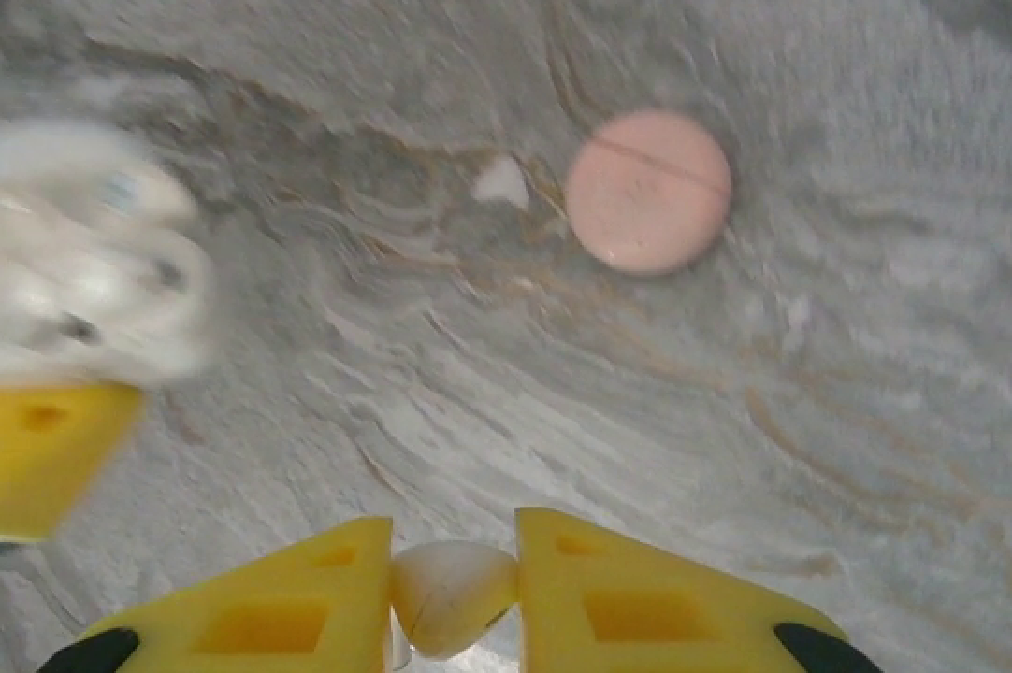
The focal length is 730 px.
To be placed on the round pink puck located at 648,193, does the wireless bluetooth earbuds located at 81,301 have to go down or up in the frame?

up

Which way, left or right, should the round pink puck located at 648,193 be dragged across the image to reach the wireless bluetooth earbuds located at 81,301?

left

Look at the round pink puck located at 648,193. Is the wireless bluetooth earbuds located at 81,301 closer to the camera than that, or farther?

closer

